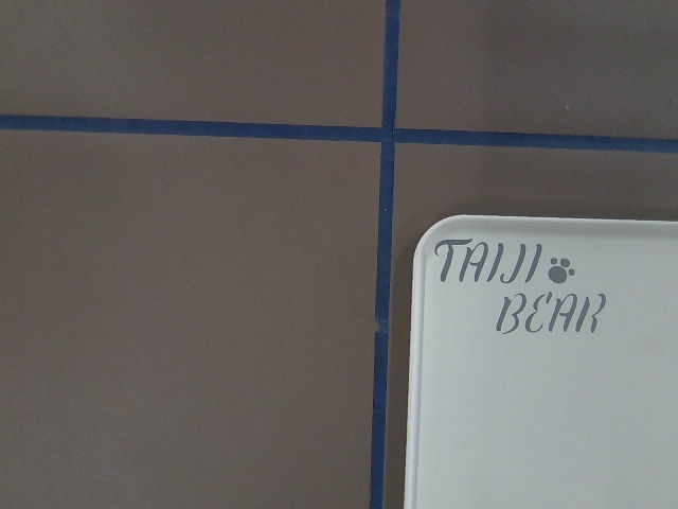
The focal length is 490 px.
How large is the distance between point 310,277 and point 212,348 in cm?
8.7

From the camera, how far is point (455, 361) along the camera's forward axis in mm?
359

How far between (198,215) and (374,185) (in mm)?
125

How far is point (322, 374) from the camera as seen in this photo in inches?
14.07

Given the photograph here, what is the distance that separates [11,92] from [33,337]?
0.552 ft

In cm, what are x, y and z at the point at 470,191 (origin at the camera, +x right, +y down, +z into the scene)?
(9.4, -4.7, 35.2)

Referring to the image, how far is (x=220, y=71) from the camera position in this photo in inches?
13.25

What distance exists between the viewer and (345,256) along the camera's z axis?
351 millimetres

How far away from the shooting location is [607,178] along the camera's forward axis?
35.7 centimetres

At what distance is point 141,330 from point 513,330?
267mm

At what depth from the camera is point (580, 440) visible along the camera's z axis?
1.209ft

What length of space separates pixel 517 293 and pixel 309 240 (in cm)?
15.5

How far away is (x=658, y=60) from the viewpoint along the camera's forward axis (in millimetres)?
352

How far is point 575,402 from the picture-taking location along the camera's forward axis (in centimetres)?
36.6

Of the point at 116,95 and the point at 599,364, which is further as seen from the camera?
the point at 599,364

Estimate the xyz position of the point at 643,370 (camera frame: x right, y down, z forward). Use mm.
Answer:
(228, 85, 368)

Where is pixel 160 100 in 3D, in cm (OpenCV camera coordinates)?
(-12.2, -10.7, 33.6)

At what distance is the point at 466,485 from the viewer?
366 millimetres

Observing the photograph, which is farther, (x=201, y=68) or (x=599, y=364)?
(x=599, y=364)

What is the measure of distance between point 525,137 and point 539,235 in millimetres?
71
